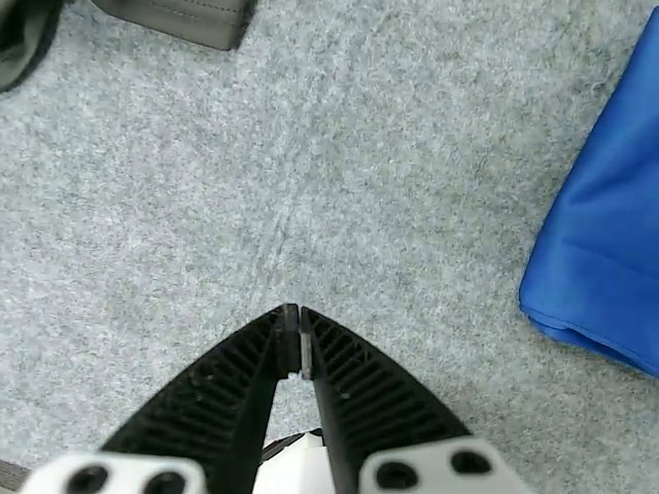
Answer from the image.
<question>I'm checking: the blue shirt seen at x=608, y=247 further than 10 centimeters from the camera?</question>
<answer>Yes.</answer>
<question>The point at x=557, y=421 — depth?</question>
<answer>26.8 centimeters.</answer>
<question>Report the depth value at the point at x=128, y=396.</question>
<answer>27.5 centimeters.</answer>
